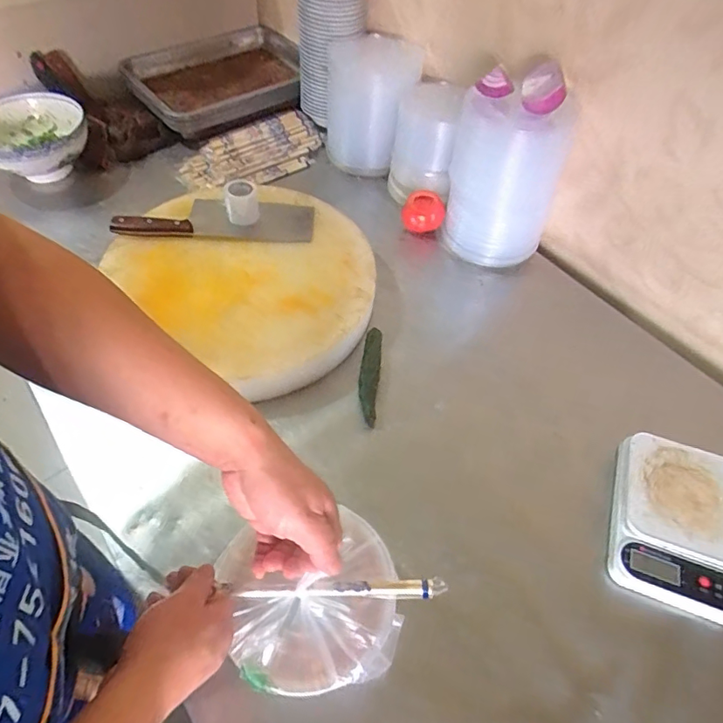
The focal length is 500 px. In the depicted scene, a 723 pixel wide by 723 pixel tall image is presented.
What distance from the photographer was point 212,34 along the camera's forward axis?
1.116 metres

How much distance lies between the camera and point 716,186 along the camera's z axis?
2.226 feet

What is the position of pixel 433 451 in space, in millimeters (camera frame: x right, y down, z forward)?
(96, 120, 676)

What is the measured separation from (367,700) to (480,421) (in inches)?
13.98

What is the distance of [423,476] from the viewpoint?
0.658 meters

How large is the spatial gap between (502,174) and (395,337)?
29.6cm

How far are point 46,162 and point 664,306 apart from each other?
105.6 centimetres

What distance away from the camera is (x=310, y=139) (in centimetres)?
102.3

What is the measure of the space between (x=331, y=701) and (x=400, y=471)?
0.262 m

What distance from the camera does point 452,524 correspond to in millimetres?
626

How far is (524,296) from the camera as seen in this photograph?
0.832 metres

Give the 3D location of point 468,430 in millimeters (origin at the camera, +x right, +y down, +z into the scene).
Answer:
(146, 93, 687)

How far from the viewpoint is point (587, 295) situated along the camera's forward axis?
0.840 m

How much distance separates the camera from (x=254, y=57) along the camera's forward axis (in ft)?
3.942

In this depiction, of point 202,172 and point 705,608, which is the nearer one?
point 705,608

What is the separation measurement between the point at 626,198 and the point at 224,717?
0.860m

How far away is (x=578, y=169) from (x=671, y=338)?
0.317 metres

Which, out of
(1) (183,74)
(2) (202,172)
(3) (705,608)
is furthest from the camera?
(1) (183,74)

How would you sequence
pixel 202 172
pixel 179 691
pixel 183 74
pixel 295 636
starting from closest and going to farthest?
pixel 179 691 < pixel 295 636 < pixel 202 172 < pixel 183 74

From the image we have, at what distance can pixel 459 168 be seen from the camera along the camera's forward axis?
2.634ft

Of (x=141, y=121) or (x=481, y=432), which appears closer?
(x=481, y=432)

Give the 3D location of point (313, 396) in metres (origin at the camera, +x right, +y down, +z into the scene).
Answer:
(-0.069, 0.050, 0.715)

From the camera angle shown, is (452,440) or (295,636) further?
(452,440)
